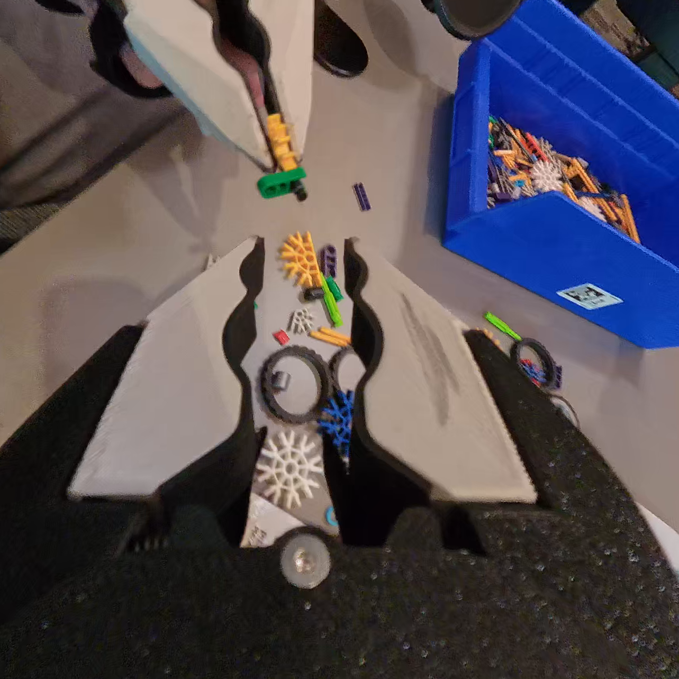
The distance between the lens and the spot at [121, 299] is 0.216 m.
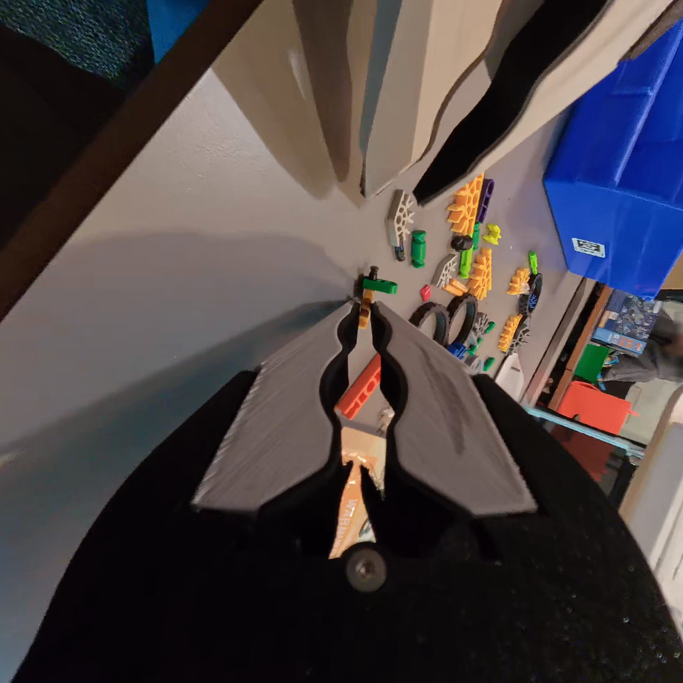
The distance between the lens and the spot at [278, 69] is 0.095 m.
